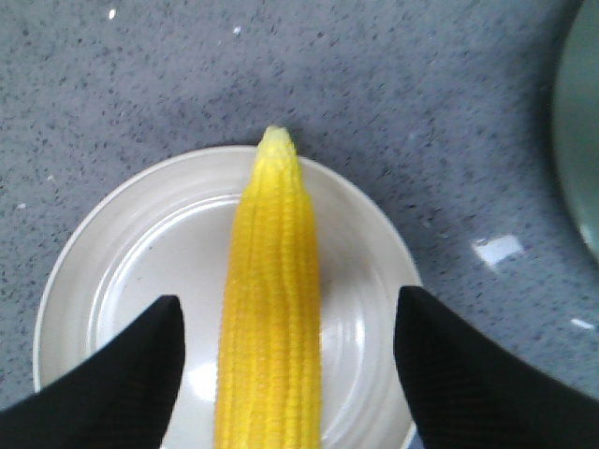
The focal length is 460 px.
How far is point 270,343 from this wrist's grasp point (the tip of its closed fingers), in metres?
0.09

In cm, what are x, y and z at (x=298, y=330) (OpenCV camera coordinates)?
(0.4, 5.6, 20.5)

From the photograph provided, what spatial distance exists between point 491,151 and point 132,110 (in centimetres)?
21.0

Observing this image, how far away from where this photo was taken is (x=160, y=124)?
0.27 m

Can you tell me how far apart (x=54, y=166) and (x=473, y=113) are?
245 millimetres

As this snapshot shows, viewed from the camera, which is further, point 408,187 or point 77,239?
point 408,187

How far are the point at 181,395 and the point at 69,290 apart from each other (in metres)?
0.08

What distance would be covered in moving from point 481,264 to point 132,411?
0.732 ft

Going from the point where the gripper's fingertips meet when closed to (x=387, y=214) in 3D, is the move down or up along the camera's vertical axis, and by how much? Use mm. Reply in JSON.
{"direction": "up", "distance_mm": 24}

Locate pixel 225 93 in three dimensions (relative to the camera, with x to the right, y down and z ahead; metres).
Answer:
(-0.038, -0.066, 0.273)

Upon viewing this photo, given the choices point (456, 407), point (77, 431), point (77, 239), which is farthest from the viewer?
point (77, 239)

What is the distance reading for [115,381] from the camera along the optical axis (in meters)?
0.08

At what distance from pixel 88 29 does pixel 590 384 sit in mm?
350

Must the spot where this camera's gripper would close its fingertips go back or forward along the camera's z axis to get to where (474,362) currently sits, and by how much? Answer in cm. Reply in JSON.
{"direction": "back", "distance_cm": 3.9}

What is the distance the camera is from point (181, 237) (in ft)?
0.84

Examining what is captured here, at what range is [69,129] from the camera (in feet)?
0.90

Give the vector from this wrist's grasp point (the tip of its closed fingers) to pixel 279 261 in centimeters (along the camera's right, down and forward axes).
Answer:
(-0.5, -0.4, 9.2)

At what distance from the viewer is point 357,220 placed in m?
0.24

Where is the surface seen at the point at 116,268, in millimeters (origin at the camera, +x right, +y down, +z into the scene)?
(-93, 35, 251)

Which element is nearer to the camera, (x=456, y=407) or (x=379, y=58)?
(x=456, y=407)

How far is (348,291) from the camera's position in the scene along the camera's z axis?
0.25 meters

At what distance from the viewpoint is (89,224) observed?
0.24 m

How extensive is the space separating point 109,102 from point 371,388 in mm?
220

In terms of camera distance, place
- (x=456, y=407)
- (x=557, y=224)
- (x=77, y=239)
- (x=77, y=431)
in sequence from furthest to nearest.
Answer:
(x=557, y=224) → (x=77, y=239) → (x=456, y=407) → (x=77, y=431)

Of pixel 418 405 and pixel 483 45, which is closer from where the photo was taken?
pixel 418 405

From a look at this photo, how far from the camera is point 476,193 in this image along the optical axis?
26.4cm

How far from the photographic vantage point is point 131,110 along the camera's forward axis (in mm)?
274
